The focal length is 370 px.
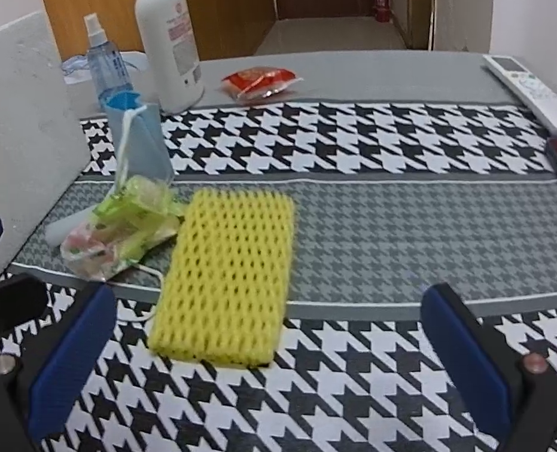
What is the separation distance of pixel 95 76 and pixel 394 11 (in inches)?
131.82

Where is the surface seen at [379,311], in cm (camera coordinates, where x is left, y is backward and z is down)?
(-5.3, -18.6, 4.6)

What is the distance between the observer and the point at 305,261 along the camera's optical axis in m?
0.217

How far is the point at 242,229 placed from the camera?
0.219 metres

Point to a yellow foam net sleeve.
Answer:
[228, 269]

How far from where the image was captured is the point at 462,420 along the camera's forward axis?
0.136 m

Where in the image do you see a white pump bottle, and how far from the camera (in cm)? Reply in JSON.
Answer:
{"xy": [168, 42], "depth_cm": 32.6}

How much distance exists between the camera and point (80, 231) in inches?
7.86

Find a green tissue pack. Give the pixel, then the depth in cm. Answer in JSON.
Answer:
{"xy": [121, 230], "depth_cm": 21.1}

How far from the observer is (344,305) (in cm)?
19.2

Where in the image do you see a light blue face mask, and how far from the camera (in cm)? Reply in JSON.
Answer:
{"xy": [142, 141], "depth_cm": 24.1}

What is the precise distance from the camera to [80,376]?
3.25 inches

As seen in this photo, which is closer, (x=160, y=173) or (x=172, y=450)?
(x=172, y=450)

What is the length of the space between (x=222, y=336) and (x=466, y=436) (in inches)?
4.95

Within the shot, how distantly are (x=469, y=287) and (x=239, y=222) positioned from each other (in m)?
0.142

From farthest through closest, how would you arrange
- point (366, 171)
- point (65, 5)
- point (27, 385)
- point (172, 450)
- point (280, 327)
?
point (65, 5), point (366, 171), point (280, 327), point (172, 450), point (27, 385)

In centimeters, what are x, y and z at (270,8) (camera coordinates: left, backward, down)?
(7.2, -315.3, -212.5)

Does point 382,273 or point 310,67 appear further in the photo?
point 310,67

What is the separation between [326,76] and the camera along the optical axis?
406 millimetres

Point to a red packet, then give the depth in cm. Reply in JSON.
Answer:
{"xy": [261, 81], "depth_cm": 35.8}

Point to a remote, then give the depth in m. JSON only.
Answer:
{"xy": [534, 92], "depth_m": 0.297}

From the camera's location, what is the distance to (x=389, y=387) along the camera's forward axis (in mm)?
155

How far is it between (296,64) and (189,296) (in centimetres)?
36.3
